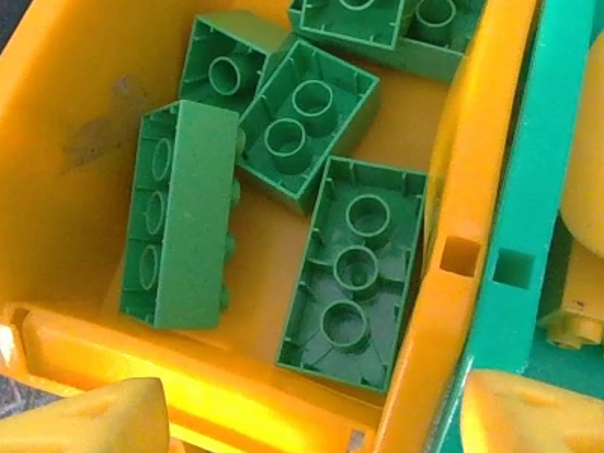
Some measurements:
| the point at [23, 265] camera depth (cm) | 16.1 |
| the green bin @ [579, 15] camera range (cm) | 12.1 |
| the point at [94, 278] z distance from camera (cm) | 19.4 |
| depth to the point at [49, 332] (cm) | 15.6 |
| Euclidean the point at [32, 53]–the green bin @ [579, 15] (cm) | 12.7 |
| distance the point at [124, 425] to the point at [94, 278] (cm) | 12.5 |
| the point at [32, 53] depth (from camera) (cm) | 14.2 |
